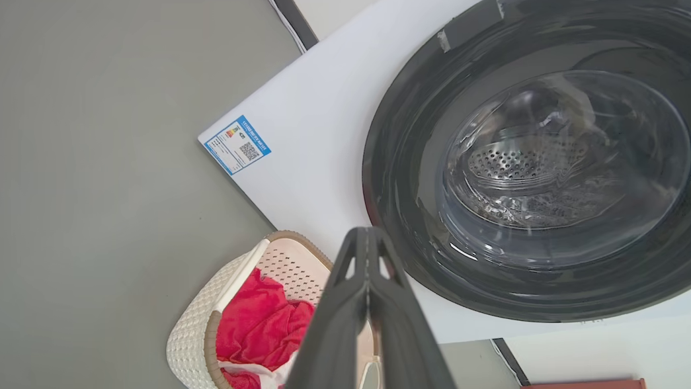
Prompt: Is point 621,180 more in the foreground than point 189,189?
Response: yes

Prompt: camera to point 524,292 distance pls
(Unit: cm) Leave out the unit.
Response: 50.6

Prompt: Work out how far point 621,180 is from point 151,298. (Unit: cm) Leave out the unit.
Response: 64.6

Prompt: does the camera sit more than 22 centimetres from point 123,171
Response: yes

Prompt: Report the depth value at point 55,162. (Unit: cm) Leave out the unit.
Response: 42.1

